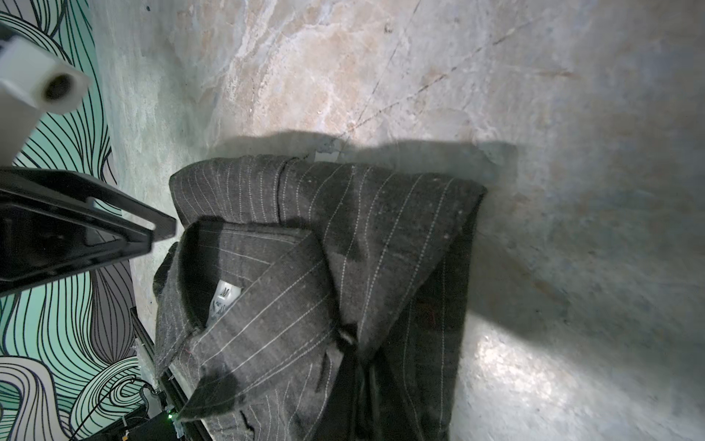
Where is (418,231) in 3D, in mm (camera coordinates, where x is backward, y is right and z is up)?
(-87, 20, -5)

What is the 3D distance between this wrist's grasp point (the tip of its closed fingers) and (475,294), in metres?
0.053

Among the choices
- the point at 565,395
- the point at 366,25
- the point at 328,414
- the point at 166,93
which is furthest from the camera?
the point at 166,93

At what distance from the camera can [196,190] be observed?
0.622ft

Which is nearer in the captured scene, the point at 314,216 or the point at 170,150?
the point at 314,216

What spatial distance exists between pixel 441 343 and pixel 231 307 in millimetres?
115

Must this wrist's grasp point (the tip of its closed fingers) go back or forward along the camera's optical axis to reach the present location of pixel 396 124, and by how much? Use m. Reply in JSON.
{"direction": "forward", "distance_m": 0.019}

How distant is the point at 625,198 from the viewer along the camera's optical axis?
73mm

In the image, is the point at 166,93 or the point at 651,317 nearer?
the point at 651,317

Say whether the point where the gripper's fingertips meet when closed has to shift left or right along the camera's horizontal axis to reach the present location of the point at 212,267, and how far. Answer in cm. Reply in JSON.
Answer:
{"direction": "left", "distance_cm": 10.6}

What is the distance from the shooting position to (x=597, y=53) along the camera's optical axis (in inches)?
2.83

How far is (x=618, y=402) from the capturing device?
3.18 inches

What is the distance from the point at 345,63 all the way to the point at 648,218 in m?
0.128

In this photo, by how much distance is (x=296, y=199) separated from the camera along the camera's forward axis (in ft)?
0.404

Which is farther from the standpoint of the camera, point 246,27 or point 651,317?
point 246,27

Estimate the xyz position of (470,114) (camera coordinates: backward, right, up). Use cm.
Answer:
(-9.4, 4.1, 3.7)

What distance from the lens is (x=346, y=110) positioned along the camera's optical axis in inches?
5.05

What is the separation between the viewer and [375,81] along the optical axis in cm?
11.6

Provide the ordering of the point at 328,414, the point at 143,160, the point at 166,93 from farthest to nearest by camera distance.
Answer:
the point at 143,160 → the point at 166,93 → the point at 328,414

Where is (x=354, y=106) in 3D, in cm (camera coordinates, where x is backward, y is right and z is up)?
(-12.5, -0.3, 5.2)

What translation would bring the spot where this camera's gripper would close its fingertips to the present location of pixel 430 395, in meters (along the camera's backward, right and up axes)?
(-0.017, 0.032, -0.024)

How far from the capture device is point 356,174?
0.354ft

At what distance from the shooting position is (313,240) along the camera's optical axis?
0.117 m

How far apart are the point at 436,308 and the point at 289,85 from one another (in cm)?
14.2

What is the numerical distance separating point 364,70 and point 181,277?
18.4 cm

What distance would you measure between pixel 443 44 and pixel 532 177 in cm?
5.8

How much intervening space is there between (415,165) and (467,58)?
4.1 cm
